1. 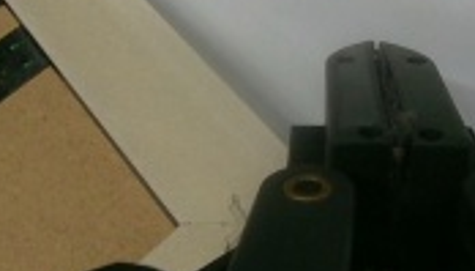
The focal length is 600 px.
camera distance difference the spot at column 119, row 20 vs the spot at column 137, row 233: 3.9 centimetres
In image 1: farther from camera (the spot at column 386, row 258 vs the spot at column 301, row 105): the spot at column 301, row 105
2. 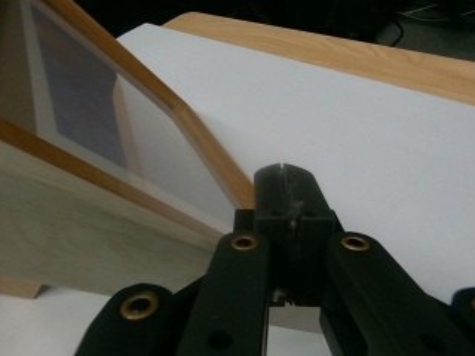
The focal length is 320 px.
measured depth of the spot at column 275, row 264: 8.2 centimetres
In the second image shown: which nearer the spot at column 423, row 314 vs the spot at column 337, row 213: the spot at column 423, row 314
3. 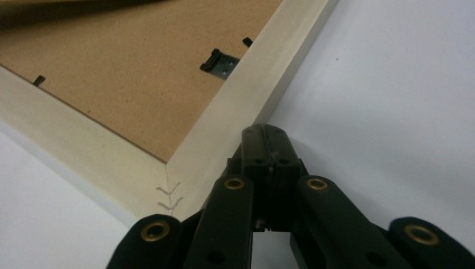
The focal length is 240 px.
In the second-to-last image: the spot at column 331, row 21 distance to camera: 136.8 centimetres
